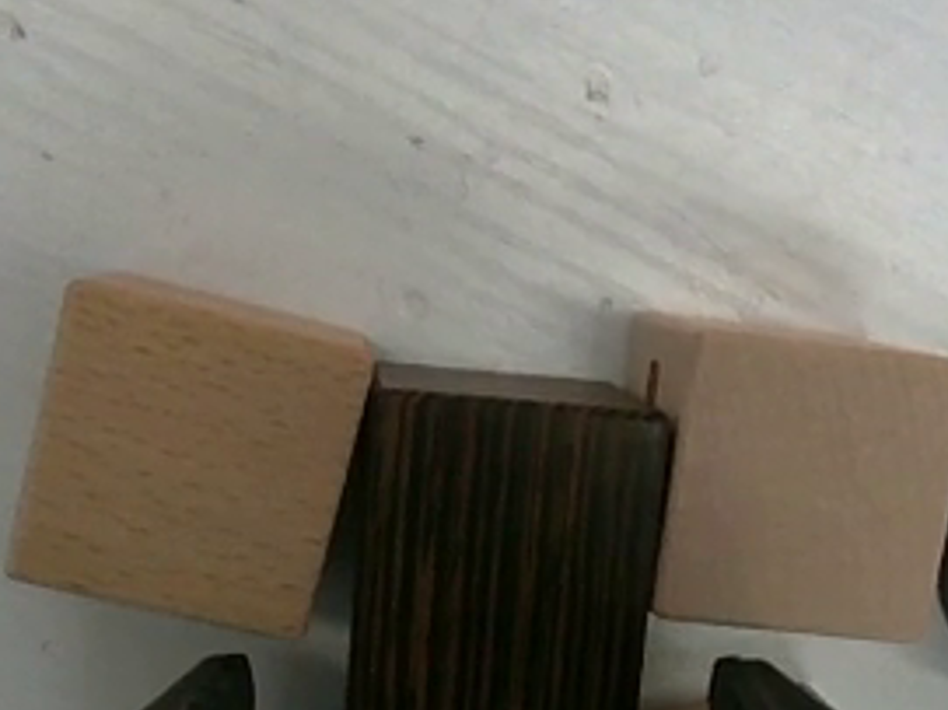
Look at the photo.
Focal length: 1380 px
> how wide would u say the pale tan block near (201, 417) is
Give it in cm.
roughly 2.8 cm
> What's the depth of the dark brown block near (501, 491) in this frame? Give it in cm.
13.4 cm or so.
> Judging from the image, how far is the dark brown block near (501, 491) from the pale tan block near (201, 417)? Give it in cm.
Somewhere around 2.9 cm.
